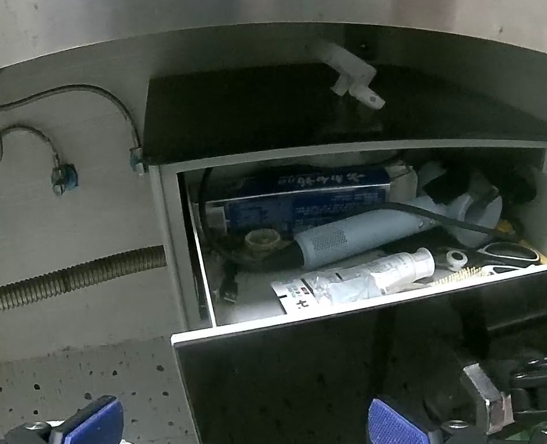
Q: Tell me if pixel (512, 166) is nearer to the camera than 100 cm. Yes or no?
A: Yes.
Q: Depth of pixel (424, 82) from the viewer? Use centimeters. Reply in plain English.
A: The camera is 57.5 cm from pixel (424, 82).
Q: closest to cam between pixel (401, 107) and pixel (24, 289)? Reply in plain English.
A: Closer: pixel (401, 107)
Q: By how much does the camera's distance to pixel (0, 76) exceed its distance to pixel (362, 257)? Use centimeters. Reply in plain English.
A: The gap is 17.8 cm.
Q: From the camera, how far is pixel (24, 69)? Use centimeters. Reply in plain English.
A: 62.9 cm, roughly.
